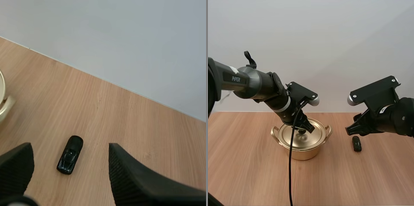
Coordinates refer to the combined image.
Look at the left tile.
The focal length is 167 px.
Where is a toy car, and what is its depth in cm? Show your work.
Position in the image: (70, 156)
Edges: (62, 173), (78, 136)
Size in the image = √((78 - 62)² + (173 - 136)²) = 40 px
Physical size ≈ 6.8 cm
Depth = focal length · physical size / size in the image = 167 · 6.8 / 40 = 28.4 cm
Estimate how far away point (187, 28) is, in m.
0.306
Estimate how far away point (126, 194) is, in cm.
8.0
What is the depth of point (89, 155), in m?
0.308
